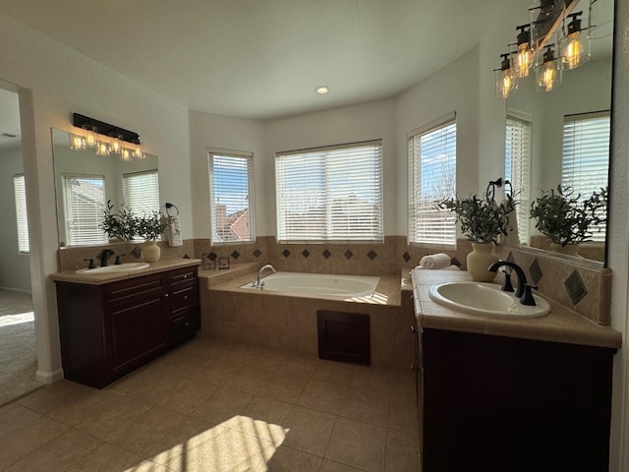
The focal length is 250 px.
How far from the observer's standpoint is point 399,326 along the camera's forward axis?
219 cm

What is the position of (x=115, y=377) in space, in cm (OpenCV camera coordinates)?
(-161, 114, 203)

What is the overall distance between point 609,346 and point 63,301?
3.27m

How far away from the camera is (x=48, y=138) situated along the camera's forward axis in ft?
6.68

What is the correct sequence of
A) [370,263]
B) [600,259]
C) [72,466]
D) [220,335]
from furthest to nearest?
[370,263]
[220,335]
[72,466]
[600,259]

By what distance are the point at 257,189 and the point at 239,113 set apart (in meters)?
1.05

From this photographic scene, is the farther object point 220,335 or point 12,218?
point 12,218

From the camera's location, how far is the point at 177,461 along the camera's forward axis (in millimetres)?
1368

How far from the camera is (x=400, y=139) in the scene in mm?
3088

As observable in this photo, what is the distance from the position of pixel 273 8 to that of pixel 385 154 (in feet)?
6.41

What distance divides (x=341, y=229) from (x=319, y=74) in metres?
1.84

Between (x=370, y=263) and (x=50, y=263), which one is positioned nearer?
(x=50, y=263)

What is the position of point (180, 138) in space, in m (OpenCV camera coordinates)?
(-1.74, -1.26, 3.25)

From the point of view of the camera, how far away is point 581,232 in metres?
1.04

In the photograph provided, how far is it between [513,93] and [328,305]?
2067mm

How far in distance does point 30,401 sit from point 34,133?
6.60 ft

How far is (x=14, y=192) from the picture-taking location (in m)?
4.50

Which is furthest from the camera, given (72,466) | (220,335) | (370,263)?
(370,263)

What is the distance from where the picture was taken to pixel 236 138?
3.61 metres

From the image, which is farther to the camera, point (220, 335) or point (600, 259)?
point (220, 335)

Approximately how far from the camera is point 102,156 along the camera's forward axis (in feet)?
8.00

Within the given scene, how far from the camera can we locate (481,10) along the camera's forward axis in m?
1.83

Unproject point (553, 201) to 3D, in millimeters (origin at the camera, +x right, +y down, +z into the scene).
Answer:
(1141, -166, 1197)
